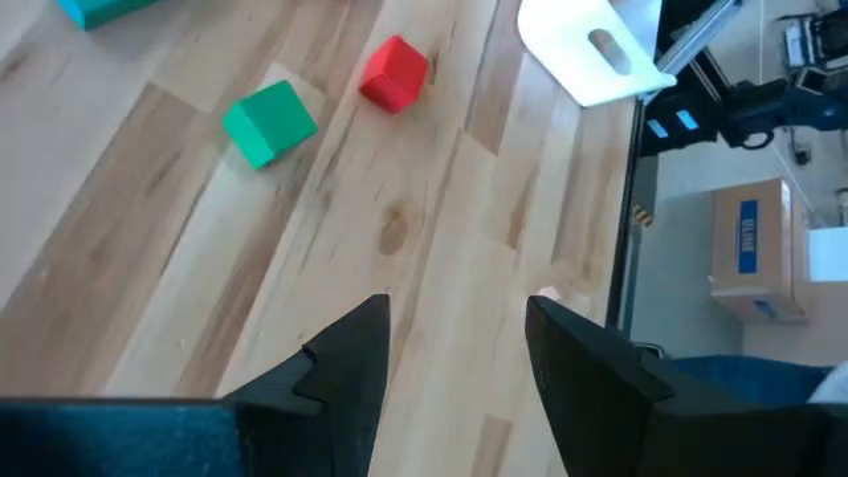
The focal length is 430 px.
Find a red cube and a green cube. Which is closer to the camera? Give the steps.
Red cube: at (395, 70), depth ≈ 26.0 cm
Green cube: at (269, 122), depth ≈ 21.0 cm
Compare the depths: 21.0 < 26.0
Answer: green cube
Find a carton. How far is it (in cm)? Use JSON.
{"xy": [749, 252], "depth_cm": 275.7}
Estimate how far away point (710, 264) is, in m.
2.893
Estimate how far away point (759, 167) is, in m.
3.559
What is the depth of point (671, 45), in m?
0.538
